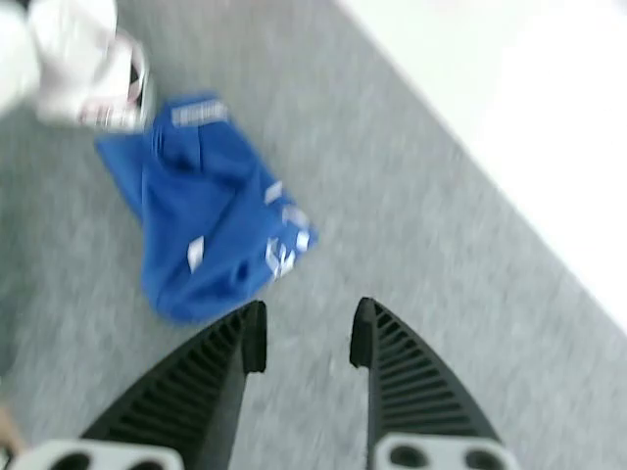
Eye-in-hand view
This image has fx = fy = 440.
Input: What's farther from the viewpoint: the spot at [303, 224] or the spot at [41, 301]?
Output: the spot at [303, 224]
Input: What's farther from the viewpoint: the spot at [279, 72] or the spot at [397, 411]?
Output: the spot at [279, 72]
Input: What's farther from the viewpoint: the spot at [454, 48] or the spot at [498, 322]?
Output: the spot at [454, 48]
Input: Depth to the spot at [485, 28], please. Use millimeters.
Output: about 476mm
Input: Let me check the distance from the spot at [279, 72] to the spot at [485, 28]. Use millimeters.
Output: about 227mm
Input: Let me check the distance from the spot at [41, 301] to the spot at [454, 48]. Use millimeters.
Output: about 478mm
